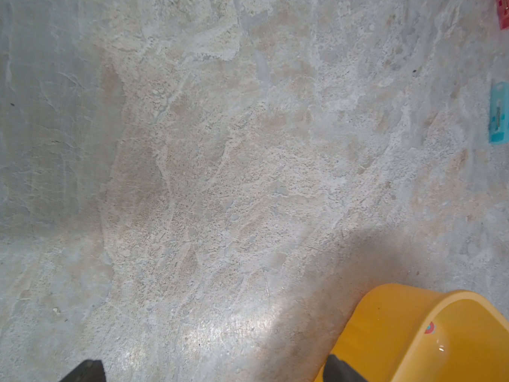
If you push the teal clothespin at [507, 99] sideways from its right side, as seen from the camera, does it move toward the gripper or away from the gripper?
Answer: toward the gripper
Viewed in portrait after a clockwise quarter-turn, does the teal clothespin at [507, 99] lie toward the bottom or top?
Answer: bottom
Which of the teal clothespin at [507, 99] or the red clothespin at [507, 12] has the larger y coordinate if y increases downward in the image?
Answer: the teal clothespin
